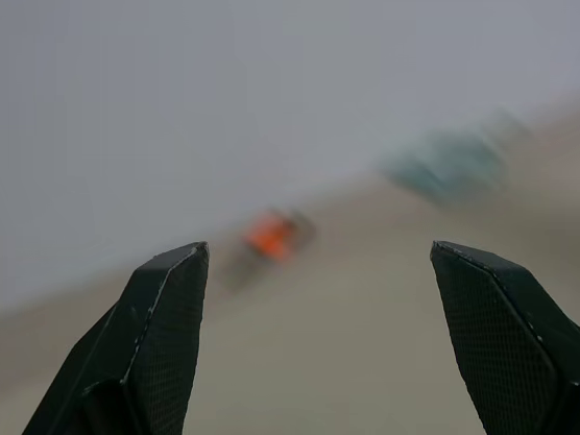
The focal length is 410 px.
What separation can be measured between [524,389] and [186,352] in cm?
6.0

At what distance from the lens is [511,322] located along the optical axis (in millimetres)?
68

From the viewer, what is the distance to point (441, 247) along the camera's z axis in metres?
0.100

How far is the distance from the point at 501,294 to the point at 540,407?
0.059 feet

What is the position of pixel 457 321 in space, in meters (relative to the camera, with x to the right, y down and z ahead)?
(0.037, 0.023, 0.092)

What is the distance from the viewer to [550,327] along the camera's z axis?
0.211 ft

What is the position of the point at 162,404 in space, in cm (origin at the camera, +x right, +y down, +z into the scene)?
(-2.1, 3.1, 6.7)

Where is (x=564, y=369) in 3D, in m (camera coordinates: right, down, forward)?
(0.039, 0.022, 0.059)

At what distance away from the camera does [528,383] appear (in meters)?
0.064

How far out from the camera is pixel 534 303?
6.9 cm

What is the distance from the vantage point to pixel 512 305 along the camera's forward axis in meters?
0.069

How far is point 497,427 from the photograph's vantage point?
7.4 centimetres

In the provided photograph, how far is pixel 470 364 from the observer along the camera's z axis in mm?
85

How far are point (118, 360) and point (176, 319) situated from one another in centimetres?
1.9

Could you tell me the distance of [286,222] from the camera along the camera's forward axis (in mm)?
621
